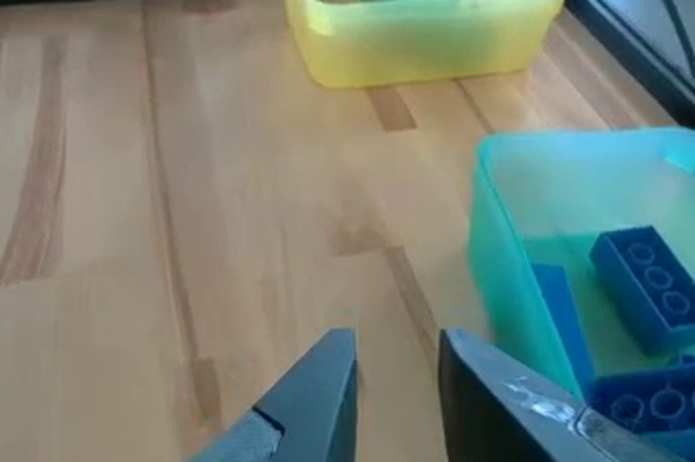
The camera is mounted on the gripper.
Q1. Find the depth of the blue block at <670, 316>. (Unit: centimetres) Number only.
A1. 30.0

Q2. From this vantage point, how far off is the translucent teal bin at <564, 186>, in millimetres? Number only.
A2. 336

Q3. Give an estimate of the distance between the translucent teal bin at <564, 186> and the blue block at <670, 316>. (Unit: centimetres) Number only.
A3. 8.3

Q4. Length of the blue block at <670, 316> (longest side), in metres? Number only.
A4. 0.069

